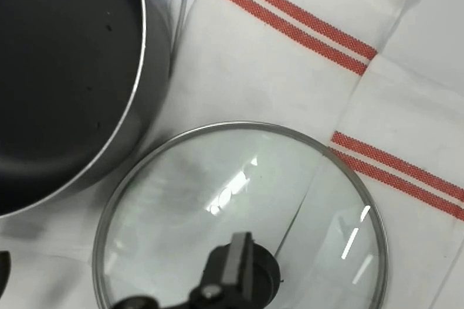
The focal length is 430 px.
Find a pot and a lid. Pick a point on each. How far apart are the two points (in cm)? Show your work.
Pot: at (40, 61), depth ≈ 34.7 cm
Lid: at (237, 177), depth ≈ 36.4 cm
Gap in the image plane ≈ 18.3 cm
Depth gap = 36.4 - 34.7 = 1.7 cm
Straight-line distance = sqrt(gap in the image plane^2 + depth gap^2) = sqrt(18.3^2 + 1.7^2) = 18.4 cm
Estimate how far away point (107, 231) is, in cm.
37.1
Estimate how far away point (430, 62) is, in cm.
35.5
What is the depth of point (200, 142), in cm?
36.0
